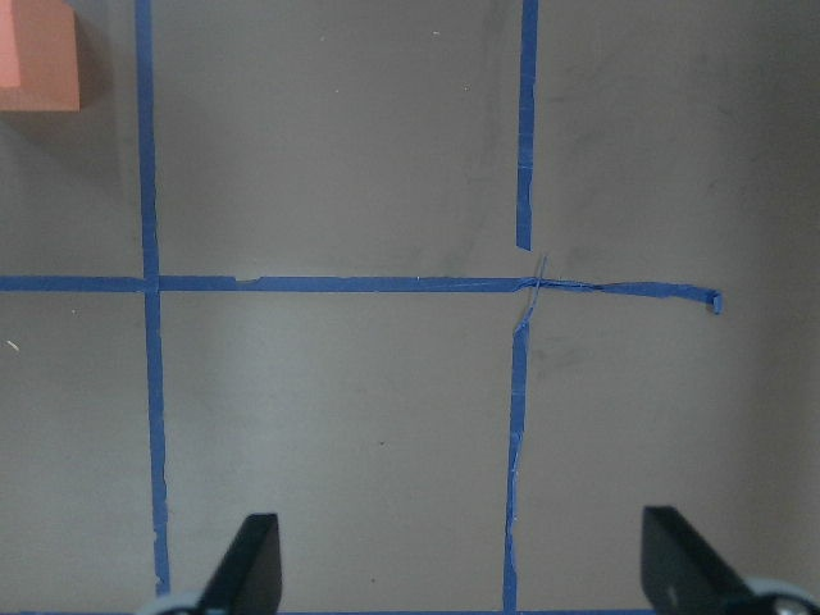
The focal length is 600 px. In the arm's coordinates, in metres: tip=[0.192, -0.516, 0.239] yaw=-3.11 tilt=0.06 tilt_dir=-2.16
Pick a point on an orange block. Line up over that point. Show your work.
Orange block: at (39, 41)
Where the gripper would land: (421, 375)
Error right in the picture ~ -0.215 m
Error up in the picture ~ 0.204 m
Picture right, in the arm's axes = (cos(yaw), sin(yaw)) = (cos(-3.11), sin(-3.11)) = (-1.000, -0.032)
Picture up, in the arm's axes = (-sin(yaw), cos(yaw)) = (0.032, -1.000)
Move = error right * picture right + error up * picture up = -0.215 * (-1.000, -0.032) + 0.204 * (0.032, -1.000) = (0.222, -0.197) m
Goal = tip + move = (0.192, -0.516) + (0.222, -0.197) = (0.414, -0.713) m
Distance to move = sqrt(0.222**2 + (-0.197)**2) = 0.297 m
Lined up before moving (within 0.02 m)? 0.297 >= 0.02, so no
